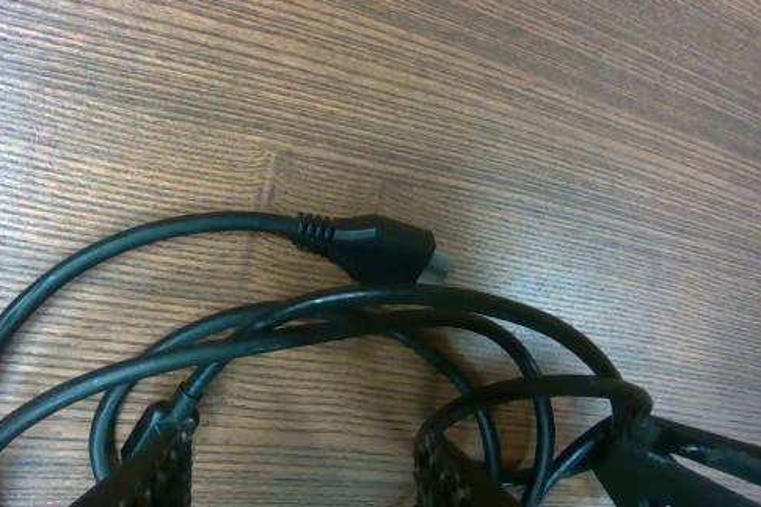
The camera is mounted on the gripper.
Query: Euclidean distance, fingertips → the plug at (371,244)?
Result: approx. 7.6 centimeters
